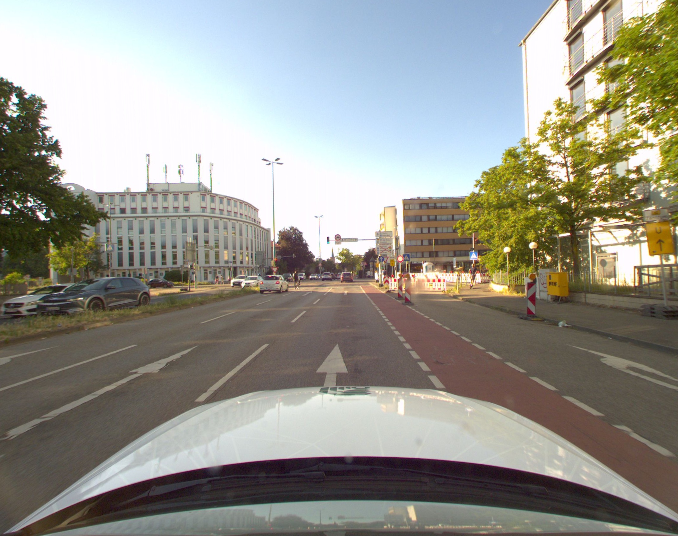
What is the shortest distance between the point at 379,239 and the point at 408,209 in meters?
39.9

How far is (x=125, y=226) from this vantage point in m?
70.2

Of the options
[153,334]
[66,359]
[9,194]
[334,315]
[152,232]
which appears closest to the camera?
[66,359]

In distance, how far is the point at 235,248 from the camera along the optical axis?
78.0 meters

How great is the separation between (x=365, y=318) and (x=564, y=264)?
1711 cm

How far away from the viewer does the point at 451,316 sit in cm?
1066

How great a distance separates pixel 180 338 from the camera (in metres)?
7.74

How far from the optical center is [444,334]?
7514 mm

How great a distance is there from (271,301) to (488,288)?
15.3 m

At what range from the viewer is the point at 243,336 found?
780 centimetres

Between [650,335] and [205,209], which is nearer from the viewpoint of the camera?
[650,335]

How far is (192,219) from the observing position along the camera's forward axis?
7126 centimetres

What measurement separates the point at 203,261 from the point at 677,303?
2948 inches

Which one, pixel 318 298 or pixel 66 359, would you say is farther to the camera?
pixel 318 298

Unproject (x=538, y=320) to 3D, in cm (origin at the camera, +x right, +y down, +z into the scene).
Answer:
(625, 164, 956)

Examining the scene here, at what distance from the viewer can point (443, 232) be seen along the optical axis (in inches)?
2841

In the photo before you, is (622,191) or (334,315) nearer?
(334,315)

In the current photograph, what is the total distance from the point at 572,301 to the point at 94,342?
52.3ft

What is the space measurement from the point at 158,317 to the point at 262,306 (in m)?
4.55

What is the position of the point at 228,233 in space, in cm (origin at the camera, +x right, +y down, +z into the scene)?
(-2732, -856, 7640)

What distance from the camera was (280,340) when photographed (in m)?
7.17

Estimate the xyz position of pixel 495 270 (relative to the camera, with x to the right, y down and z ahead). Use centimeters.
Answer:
(1072, 20, 2095)

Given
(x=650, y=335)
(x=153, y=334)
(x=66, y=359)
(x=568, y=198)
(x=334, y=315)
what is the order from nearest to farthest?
(x=66, y=359), (x=650, y=335), (x=153, y=334), (x=334, y=315), (x=568, y=198)
